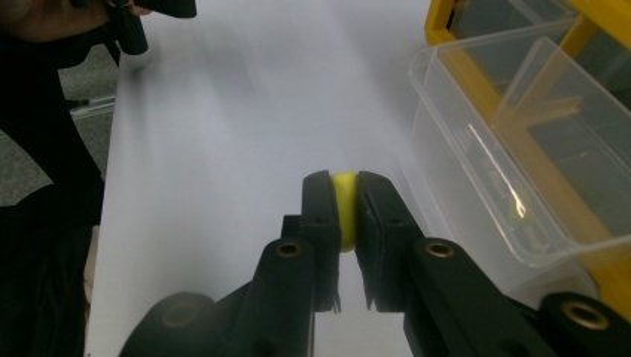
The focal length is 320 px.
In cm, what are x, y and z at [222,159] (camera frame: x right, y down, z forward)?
(-7.5, -1.4, 26.1)

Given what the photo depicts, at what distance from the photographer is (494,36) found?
0.570 feet

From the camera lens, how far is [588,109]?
167 millimetres

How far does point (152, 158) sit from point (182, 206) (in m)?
0.056

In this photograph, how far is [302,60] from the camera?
1.070 feet

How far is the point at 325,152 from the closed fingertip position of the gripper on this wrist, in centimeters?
15.2

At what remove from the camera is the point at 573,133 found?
0.186 meters

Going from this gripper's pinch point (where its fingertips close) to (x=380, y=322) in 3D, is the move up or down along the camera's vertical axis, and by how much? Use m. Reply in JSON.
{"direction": "down", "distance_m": 0.080}

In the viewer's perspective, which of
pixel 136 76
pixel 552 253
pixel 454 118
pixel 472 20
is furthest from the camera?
pixel 136 76

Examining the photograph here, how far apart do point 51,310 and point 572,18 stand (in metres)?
0.441

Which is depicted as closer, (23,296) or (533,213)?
(533,213)

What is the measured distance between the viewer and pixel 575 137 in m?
0.187

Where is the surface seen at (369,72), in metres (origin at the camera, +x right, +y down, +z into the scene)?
(0.053, -0.102, 0.313)

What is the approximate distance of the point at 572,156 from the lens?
19.9cm

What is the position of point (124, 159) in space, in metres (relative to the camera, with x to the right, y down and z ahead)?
(-0.156, -0.015, 0.263)

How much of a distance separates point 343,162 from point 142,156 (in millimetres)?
165

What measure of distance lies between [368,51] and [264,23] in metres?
0.125

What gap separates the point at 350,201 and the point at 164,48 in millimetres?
336

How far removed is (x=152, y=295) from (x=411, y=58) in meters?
0.302

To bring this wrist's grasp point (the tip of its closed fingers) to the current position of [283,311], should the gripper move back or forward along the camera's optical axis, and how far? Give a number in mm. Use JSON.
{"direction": "back", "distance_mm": 60}

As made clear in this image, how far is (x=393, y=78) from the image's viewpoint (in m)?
0.307

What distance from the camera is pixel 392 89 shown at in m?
0.298

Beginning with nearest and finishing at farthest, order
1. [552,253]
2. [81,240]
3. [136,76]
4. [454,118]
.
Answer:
1. [552,253]
2. [454,118]
3. [136,76]
4. [81,240]

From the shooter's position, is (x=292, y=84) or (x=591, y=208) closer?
(x=591, y=208)

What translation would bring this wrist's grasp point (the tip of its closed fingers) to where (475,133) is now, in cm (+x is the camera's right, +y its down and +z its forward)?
(6.1, -2.6, 2.8)

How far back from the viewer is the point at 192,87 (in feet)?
1.013

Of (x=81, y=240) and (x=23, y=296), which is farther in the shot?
(x=81, y=240)
